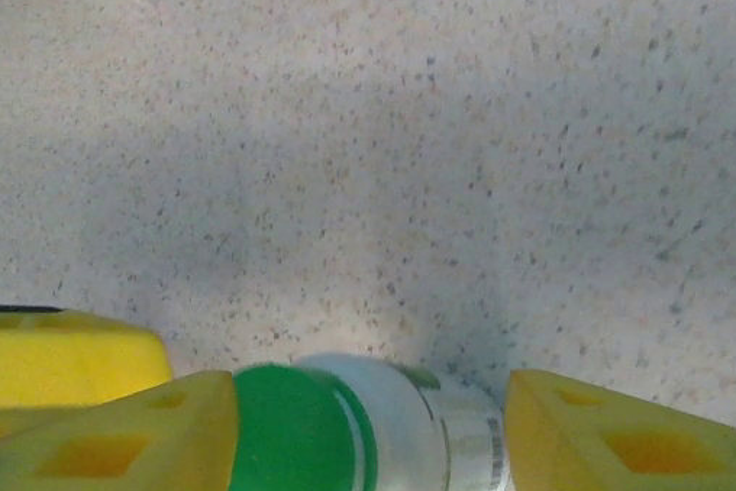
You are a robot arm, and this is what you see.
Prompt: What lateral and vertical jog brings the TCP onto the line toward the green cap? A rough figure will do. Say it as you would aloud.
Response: left: one centimetre, down: two centimetres

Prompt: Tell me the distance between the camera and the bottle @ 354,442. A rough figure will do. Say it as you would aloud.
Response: eleven centimetres

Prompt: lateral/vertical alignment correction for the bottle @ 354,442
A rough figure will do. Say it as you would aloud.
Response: left: zero centimetres, down: two centimetres

